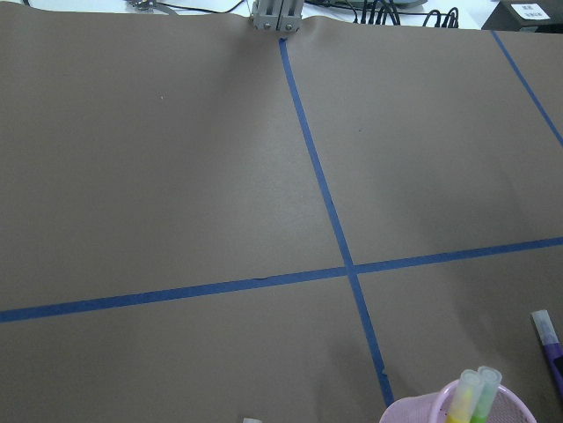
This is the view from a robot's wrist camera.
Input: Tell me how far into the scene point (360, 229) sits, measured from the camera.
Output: About 18.2 inches
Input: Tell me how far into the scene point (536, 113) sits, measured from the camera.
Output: About 24.8 inches
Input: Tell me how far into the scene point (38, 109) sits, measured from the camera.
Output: About 17.7 inches
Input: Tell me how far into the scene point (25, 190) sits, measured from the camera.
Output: About 15.9 inches
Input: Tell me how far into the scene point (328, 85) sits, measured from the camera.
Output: About 22.2 inches
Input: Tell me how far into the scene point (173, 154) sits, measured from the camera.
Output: About 18.1 inches
